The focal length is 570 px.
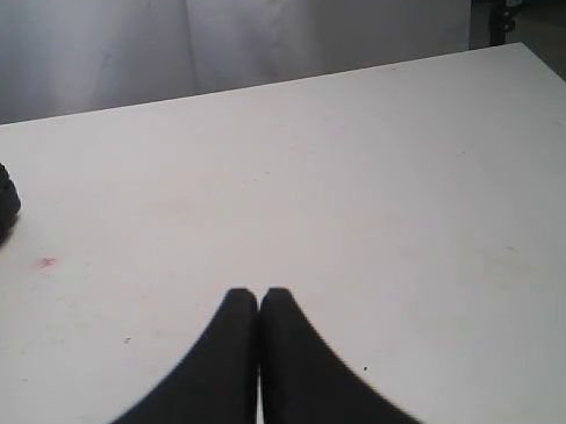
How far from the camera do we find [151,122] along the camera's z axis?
0.660 m

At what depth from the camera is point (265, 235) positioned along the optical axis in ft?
1.485

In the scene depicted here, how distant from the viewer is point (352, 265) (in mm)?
411

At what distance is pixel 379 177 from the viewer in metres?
0.501

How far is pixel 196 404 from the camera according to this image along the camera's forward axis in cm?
7.3

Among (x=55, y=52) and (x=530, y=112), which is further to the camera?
(x=55, y=52)

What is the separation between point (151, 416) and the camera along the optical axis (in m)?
0.070

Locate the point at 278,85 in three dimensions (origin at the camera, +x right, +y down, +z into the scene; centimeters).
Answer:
(-0.6, -15.6, 70.2)

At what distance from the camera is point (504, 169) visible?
0.488 metres

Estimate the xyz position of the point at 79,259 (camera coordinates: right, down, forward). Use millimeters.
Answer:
(-165, 39, 457)

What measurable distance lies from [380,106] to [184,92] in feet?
1.349

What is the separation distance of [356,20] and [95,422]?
0.745m

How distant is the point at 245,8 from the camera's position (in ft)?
2.858

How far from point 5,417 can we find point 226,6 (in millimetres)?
690

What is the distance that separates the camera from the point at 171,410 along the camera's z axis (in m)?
0.072

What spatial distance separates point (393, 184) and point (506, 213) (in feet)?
0.301

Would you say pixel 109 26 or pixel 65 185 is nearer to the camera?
pixel 65 185

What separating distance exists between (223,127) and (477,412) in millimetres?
408

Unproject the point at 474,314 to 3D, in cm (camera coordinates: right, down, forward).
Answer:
(11.7, 6.3, 36.2)

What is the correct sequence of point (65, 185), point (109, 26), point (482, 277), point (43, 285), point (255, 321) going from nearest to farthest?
point (255, 321)
point (482, 277)
point (43, 285)
point (65, 185)
point (109, 26)

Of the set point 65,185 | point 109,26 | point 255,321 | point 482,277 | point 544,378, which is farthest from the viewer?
point 109,26

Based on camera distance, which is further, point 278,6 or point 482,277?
point 278,6

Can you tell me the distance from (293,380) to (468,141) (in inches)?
19.27
